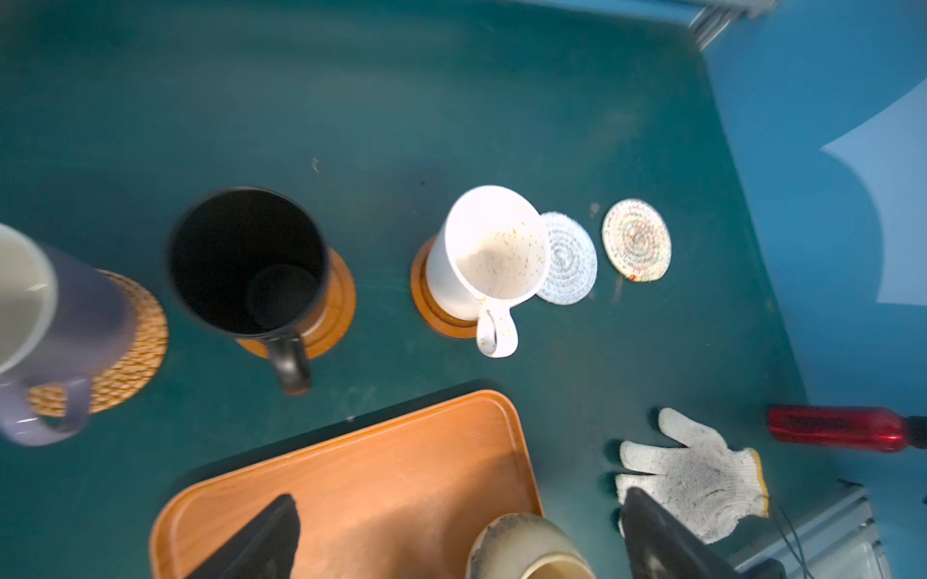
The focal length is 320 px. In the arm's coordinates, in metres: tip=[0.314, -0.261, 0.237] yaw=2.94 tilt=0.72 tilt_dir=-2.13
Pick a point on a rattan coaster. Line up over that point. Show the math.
Rattan coaster: pixel (135, 345)
Going straight down, the gripper lands at: (384, 424)
Error right in the picture ≈ -0.194 m
Error up in the picture ≈ 0.062 m
Picture right, in the arm's axes = (cos(yaw), sin(yaw)) = (cos(2.94), sin(2.94)) = (-0.980, 0.200)
Picture up, in the arm's axes = (-sin(yaw), cos(yaw)) = (-0.200, -0.980)
Move = error right × picture right + error up × picture up = -0.194 × (-0.980, 0.200) + 0.062 × (-0.200, -0.980) = (0.178, -0.100) m
Target = tip + move = (0.314, -0.261) + (0.178, -0.100) = (0.492, -0.361) m
Length of the move = √(0.178² + (-0.100)²) = 0.204 m
Already lined up (within 0.02 m)? 0.204 ≥ 0.02, so no
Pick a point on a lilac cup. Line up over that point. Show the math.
Lilac cup: pixel (75, 310)
Going straight down, the gripper lands at: (384, 424)
Error right in the picture ≈ -0.185 m
Error up in the picture ≈ 0.073 m
Picture right, in the arm's axes = (cos(yaw), sin(yaw)) = (cos(2.94), sin(2.94)) = (-0.980, 0.200)
Picture up, in the arm's axes = (-sin(yaw), cos(yaw)) = (-0.200, -0.980)
Move = error right × picture right + error up × picture up = -0.185 × (-0.980, 0.200) + 0.073 × (-0.200, -0.980) = (0.167, -0.109) m
Target = tip + move = (0.314, -0.261) + (0.167, -0.109) = (0.481, -0.370) m
Length of the move = √(0.167² + (-0.109)²) = 0.199 m
Already lined up (within 0.02 m)? 0.199 ≥ 0.02, so no
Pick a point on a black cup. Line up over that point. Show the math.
Black cup: pixel (251, 261)
Going straight down, the gripper lands at: (384, 424)
Error right in the picture ≈ -0.112 m
Error up in the picture ≈ 0.124 m
Picture right, in the arm's axes = (cos(yaw), sin(yaw)) = (cos(2.94), sin(2.94)) = (-0.980, 0.200)
Picture up, in the arm's axes = (-sin(yaw), cos(yaw)) = (-0.200, -0.980)
Move = error right × picture right + error up × picture up = -0.112 × (-0.980, 0.200) + 0.124 × (-0.200, -0.980) = (0.085, -0.144) m
Target = tip + move = (0.314, -0.261) + (0.085, -0.144) = (0.399, -0.405) m
Length of the move = √(0.085² + (-0.144)²) = 0.167 m
Already lined up (within 0.02 m)? 0.167 ≥ 0.02, so no
